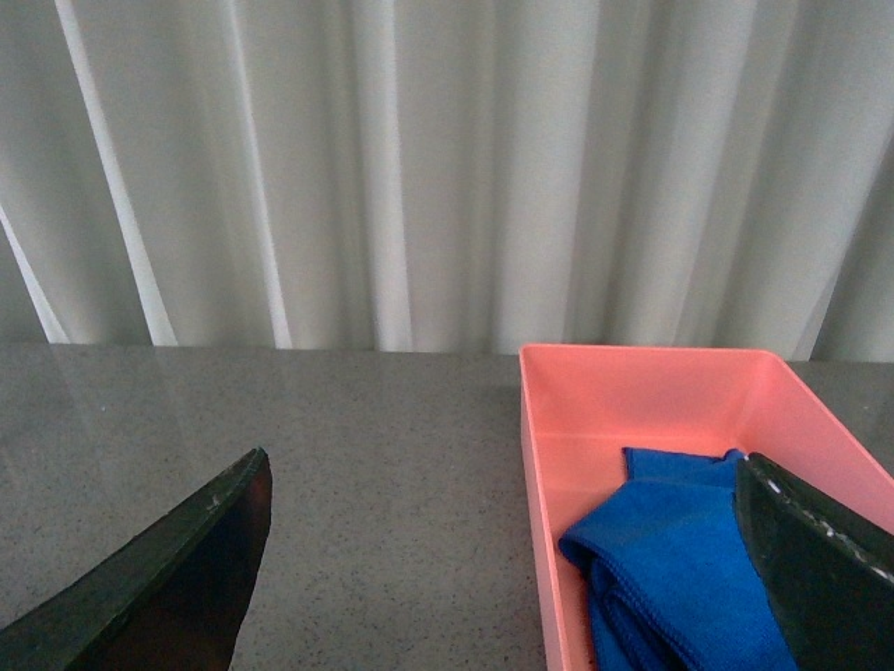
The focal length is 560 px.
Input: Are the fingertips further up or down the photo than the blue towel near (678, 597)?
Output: up
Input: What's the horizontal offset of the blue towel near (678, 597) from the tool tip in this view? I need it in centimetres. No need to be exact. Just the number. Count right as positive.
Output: +13
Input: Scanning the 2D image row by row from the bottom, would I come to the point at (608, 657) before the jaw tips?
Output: yes
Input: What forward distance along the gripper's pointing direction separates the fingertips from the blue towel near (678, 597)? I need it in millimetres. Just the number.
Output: 135
